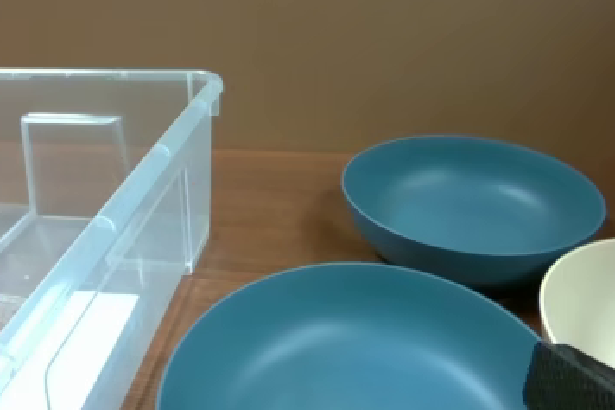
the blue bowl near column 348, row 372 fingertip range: 25.9 cm
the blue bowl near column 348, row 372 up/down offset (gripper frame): down: 18.1 cm
